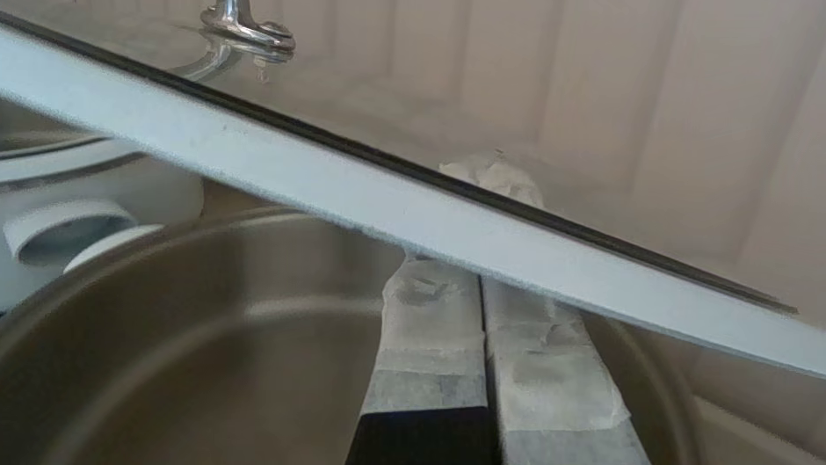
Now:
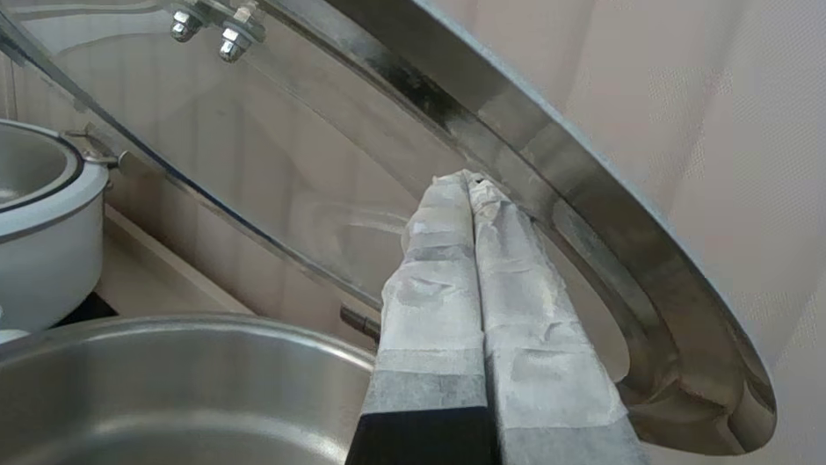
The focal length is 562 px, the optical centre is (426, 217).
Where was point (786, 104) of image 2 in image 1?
out of view
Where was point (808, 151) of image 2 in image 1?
out of view
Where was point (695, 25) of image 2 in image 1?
out of view
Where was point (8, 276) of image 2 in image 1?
[135, 194]
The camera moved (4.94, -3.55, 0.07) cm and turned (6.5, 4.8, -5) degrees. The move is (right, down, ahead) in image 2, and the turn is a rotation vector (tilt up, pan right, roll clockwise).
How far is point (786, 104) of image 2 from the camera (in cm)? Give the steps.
In image 1: out of view, so can't triangulate
Depth by eye: about 25.8 cm
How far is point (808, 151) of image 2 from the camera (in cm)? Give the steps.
In image 1: out of view, so can't triangulate
Depth by eye: about 25.7 cm
